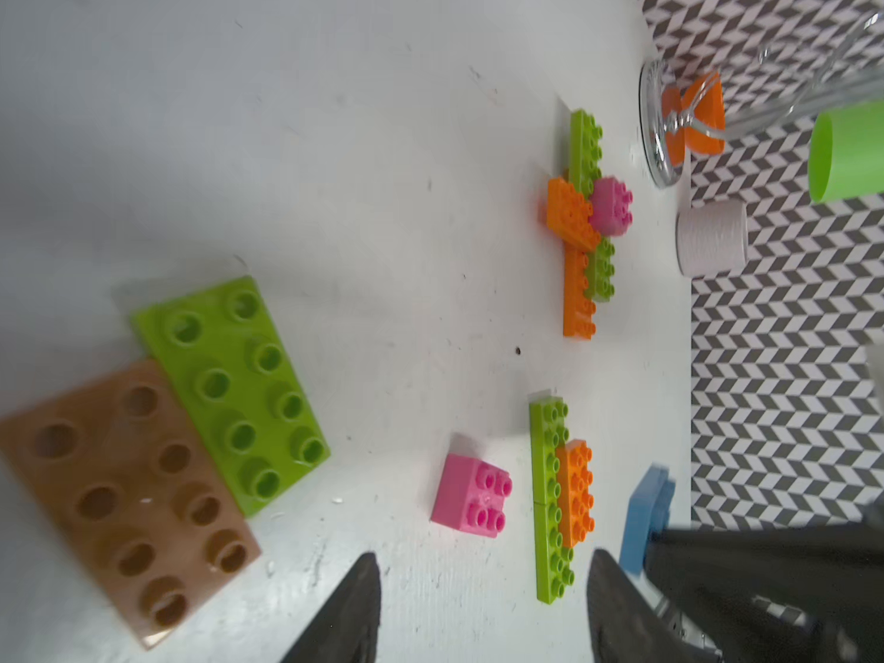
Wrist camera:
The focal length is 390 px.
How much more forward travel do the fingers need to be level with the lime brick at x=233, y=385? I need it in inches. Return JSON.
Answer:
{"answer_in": 1.4}
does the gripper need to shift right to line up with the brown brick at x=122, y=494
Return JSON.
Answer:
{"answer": false}
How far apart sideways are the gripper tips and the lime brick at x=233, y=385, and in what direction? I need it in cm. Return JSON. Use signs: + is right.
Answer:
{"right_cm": -6.7}
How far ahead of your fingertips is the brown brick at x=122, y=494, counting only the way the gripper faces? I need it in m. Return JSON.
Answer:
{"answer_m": 0.007}
